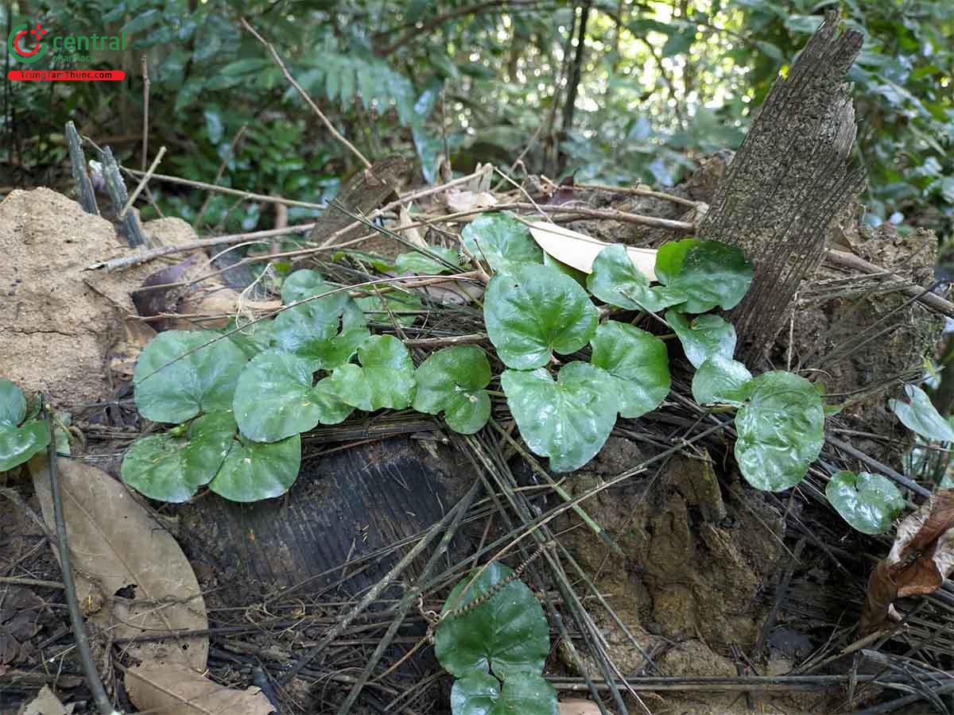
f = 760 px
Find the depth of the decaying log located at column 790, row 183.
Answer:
Somewhere near 39.9 cm.
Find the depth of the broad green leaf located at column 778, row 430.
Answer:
Somewhere near 37.8 cm.
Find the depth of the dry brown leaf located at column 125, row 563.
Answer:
Somewhere near 38.9 cm.
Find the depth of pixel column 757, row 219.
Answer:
Somewhere near 40.9 cm.
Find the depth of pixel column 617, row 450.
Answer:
Somewhere near 40.2 cm.
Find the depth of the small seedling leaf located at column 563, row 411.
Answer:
Somewhere near 36.3 cm.
